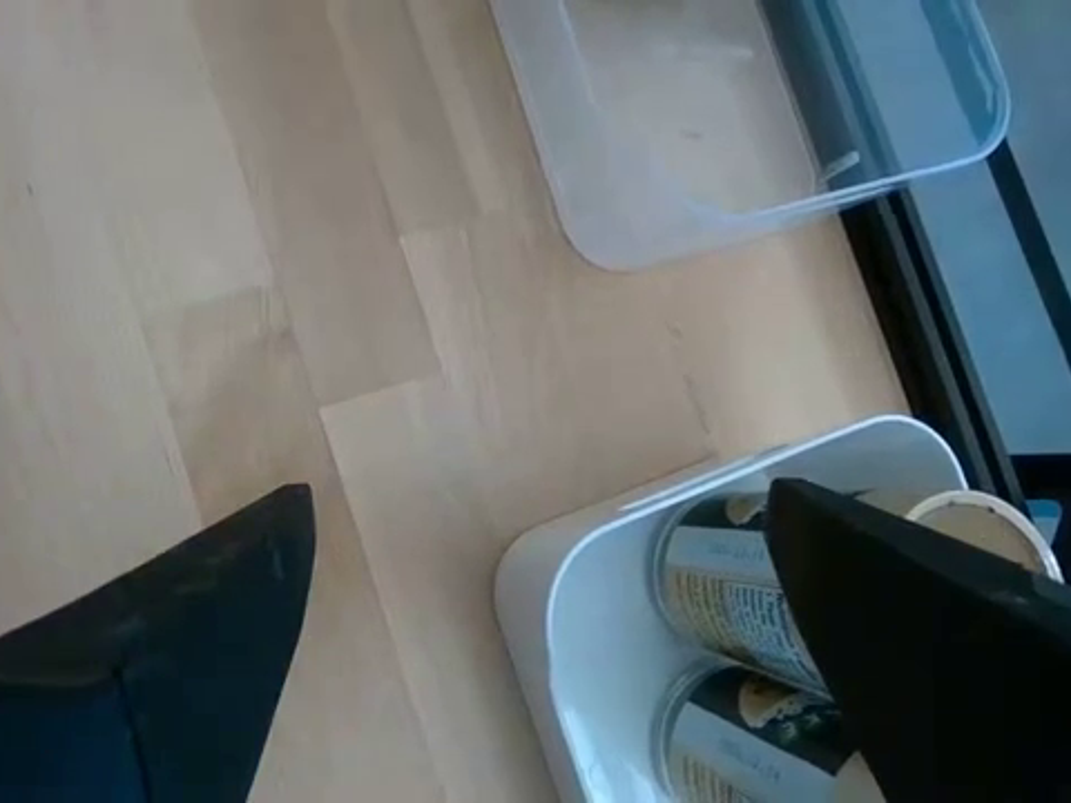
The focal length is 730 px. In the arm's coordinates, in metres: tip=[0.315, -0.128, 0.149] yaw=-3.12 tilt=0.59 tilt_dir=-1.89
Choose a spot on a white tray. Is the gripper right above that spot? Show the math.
White tray: pixel (592, 614)
Where the gripper would land: (404, 534)
Gap right in the picture ~ 0.069 m
Gap up in the picture ~ -0.029 m
Picture right, in the arm's axes = (cos(yaw), sin(yaw)) = (cos(-3.12), sin(-3.12)) = (-1.000, -0.022)
Picture up, in the arm's axes = (-sin(yaw), cos(yaw)) = (0.022, -1.000)
Move = gap right * picture right + gap up * picture up = 0.069 * (-1.000, -0.022) + (-0.029) * (0.022, -1.000) = (-0.070, 0.027) m
New position = tip + move = (0.315, -0.128) + (-0.070, 0.027) = (0.245, -0.101) m
Length of the move = sqrt((-0.070)**2 + 0.027**2) = 0.075 m
Lined up (within 0.02 m)? 0.075 >= 0.02, so no
